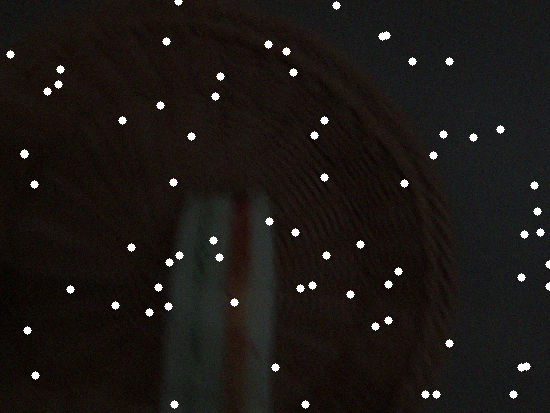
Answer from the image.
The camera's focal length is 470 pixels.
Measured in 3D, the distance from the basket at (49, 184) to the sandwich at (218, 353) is 6 inches.
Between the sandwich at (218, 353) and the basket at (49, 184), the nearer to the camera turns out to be the sandwich.
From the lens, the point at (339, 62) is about 9 inches away.
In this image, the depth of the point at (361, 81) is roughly 9 inches.
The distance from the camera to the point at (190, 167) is 11 inches.
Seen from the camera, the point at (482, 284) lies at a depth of 12 inches.
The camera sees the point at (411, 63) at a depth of 11 inches.
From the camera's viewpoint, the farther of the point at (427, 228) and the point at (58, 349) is the point at (58, 349).
